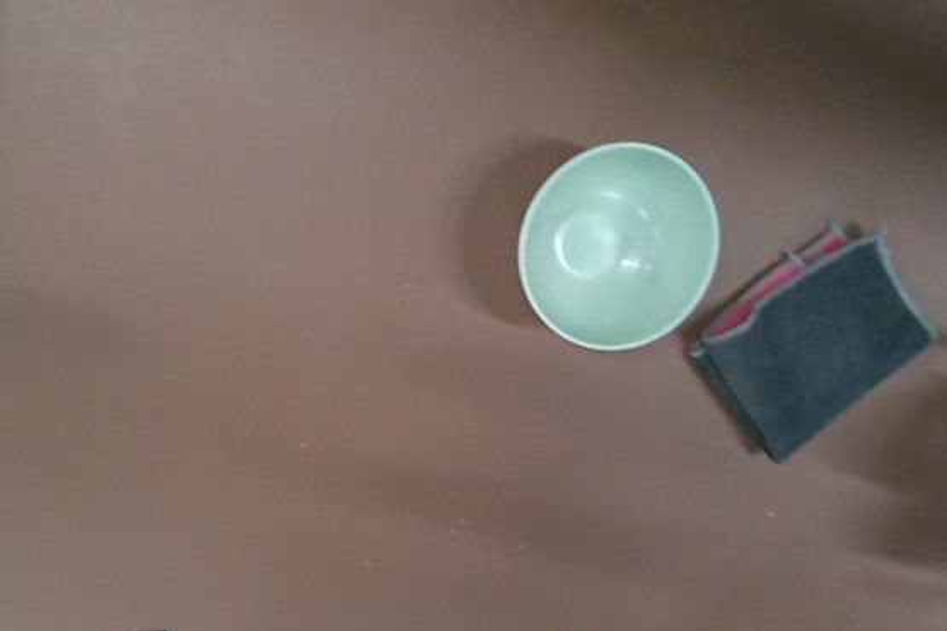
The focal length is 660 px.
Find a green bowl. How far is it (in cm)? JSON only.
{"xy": [620, 246], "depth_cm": 43.0}
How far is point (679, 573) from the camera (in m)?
0.523
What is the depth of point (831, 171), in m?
0.435
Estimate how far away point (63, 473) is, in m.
0.469
